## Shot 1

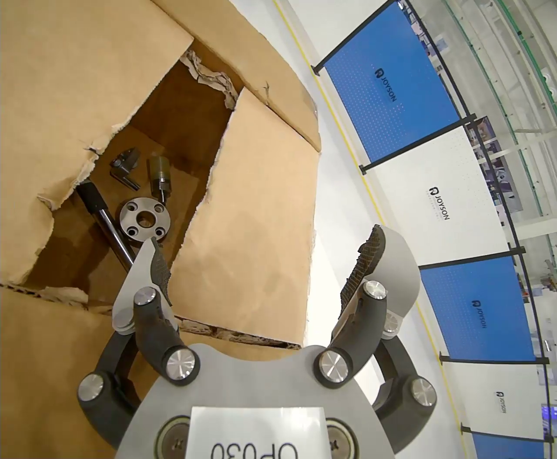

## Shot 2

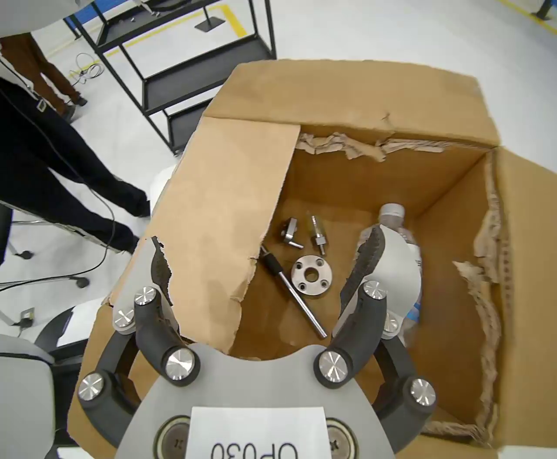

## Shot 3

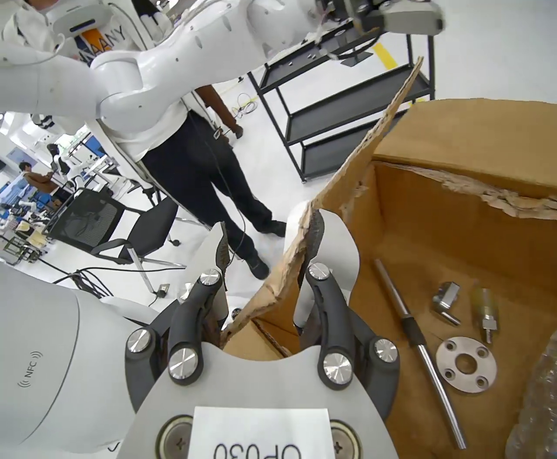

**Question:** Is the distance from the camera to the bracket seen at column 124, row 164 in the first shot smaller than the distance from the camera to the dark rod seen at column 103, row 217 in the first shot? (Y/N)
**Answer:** N

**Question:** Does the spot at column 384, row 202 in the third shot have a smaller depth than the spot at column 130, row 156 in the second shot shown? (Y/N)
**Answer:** Y

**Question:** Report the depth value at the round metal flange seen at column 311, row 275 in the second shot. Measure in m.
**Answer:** approx. 0.310 m

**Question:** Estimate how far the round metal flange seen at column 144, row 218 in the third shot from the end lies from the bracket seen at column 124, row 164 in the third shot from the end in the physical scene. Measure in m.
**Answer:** approx. 0.070 m

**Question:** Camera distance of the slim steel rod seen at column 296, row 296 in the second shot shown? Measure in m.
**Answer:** approx. 0.293 m

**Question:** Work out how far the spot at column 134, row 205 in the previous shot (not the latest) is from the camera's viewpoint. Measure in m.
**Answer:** approx. 1.060 m

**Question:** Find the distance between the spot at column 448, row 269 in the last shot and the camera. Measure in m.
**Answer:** approx. 0.267 m

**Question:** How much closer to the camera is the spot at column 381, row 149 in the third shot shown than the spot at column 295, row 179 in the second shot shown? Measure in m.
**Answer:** 0.074 m

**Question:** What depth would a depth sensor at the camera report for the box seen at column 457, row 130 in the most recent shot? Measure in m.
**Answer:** approx. 0.199 m

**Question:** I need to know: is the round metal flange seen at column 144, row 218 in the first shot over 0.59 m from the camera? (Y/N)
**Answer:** N

